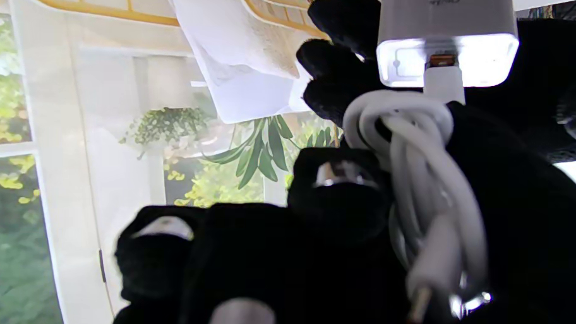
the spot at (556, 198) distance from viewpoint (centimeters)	6.3
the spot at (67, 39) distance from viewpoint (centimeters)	37.0
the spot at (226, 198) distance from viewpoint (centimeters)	54.9
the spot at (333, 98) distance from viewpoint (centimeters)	17.7
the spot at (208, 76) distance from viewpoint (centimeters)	49.4
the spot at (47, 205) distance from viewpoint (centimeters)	36.3
